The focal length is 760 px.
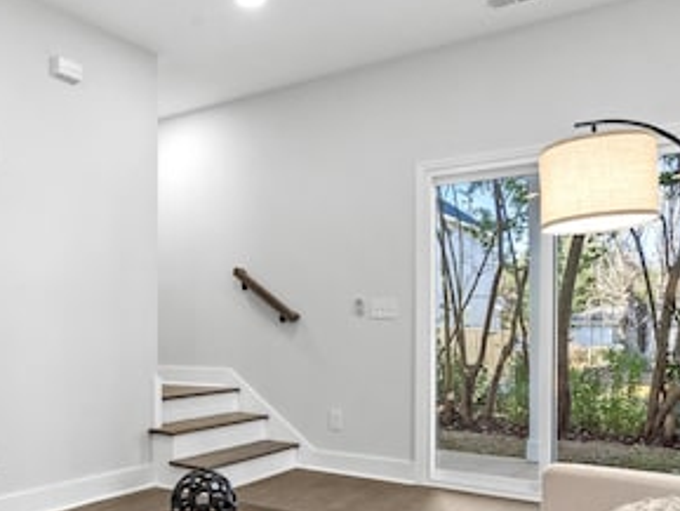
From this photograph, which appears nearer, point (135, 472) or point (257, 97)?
point (135, 472)

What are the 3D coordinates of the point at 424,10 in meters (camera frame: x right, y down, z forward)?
(0.42, -1.30, 4.43)

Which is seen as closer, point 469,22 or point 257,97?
point 469,22

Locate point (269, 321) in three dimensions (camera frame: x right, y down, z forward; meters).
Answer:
(-0.52, 0.48, 5.44)

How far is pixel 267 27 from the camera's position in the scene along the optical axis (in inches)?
177

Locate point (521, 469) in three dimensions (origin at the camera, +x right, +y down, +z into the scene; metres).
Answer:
(1.07, 1.31, 4.77)

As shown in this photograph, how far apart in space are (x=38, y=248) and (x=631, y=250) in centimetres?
324

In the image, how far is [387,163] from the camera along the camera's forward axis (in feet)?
16.6

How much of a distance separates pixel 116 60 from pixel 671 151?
120 inches

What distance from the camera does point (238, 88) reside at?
5.49 m

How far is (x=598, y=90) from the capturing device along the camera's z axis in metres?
4.52

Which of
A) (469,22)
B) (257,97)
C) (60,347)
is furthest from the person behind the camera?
(257,97)

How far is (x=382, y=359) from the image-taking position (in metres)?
4.99

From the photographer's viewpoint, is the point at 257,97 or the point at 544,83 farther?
the point at 257,97

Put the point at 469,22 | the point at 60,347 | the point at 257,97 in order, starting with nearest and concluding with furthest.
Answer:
the point at 60,347, the point at 469,22, the point at 257,97

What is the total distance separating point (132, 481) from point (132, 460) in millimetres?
124

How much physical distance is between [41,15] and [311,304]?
2.50 metres

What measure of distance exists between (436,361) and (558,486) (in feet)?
8.97

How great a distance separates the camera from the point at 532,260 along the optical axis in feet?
15.6

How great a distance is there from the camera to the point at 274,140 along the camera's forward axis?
18.1 ft

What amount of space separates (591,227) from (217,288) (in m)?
3.80

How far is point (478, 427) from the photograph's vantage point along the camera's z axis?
490 centimetres

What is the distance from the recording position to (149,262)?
4526 millimetres
